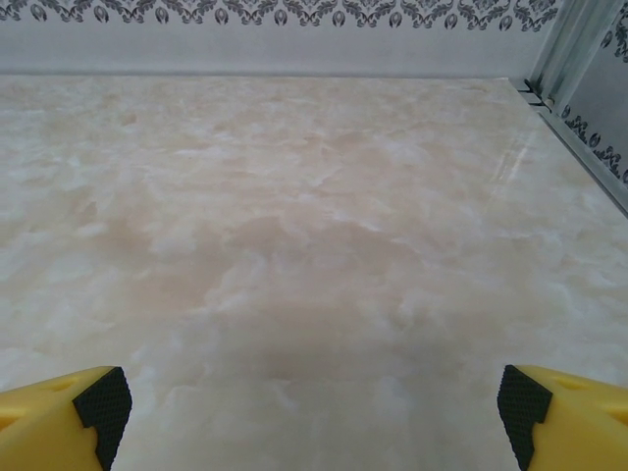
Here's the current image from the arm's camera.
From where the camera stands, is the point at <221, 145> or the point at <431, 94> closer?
The point at <221, 145> is closer.
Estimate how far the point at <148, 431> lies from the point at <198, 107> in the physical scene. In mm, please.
I'd say 276 mm.
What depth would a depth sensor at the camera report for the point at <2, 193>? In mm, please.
About 261 mm.
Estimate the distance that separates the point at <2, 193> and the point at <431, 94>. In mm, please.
Around 370 mm.
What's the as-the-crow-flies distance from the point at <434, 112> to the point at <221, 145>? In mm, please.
Somewhere around 198 mm.
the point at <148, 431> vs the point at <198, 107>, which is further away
The point at <198, 107>, I'd say.
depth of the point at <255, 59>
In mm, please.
The depth is 406 mm.
